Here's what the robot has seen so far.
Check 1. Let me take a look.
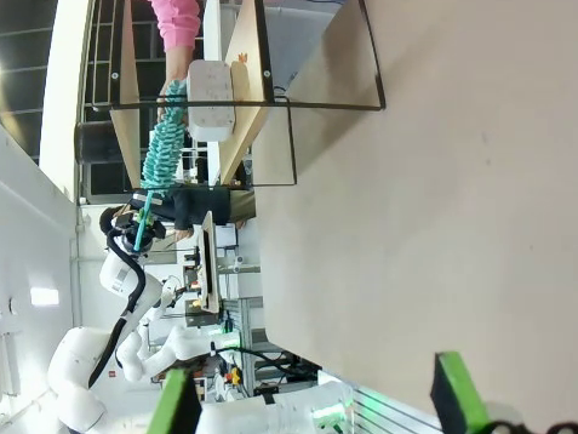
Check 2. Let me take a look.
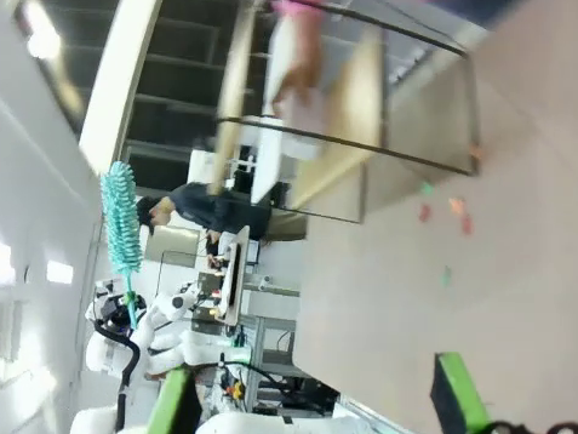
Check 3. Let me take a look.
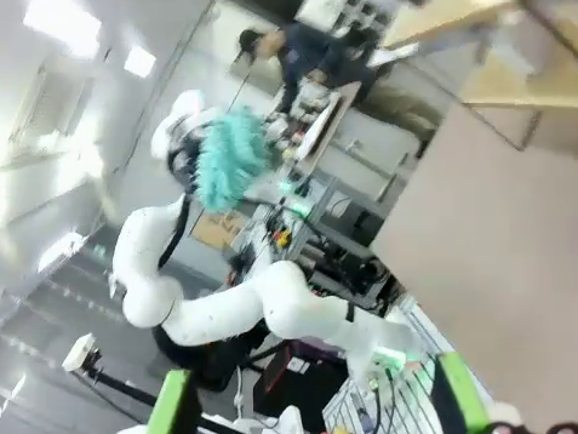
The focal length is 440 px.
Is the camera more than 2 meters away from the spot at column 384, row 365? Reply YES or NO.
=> NO
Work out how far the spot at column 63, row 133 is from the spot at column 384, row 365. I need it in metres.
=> About 2.96 meters
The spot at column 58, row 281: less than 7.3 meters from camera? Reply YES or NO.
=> YES
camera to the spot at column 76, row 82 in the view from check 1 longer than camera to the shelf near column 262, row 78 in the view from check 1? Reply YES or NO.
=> YES
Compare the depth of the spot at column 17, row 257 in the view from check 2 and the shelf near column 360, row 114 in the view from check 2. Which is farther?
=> The spot at column 17, row 257 in the view from check 2
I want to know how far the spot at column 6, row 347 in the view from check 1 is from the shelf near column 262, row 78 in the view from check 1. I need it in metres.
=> About 3.57 meters
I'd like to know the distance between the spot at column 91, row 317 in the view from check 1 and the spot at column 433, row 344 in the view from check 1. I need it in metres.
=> About 5.24 meters
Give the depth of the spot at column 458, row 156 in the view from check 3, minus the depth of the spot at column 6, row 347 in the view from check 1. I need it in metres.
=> -2.01 meters
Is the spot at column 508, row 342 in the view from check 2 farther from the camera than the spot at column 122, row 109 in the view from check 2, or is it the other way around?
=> The spot at column 122, row 109 in the view from check 2
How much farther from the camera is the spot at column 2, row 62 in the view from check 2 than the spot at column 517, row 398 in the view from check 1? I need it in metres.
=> 1.96 meters
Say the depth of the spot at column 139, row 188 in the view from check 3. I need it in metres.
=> About 4.99 meters
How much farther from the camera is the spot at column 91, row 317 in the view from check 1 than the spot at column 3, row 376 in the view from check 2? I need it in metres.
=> 2.07 meters
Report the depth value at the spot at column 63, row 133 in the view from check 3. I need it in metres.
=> About 3.00 meters
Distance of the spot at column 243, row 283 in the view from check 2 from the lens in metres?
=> About 2.52 meters
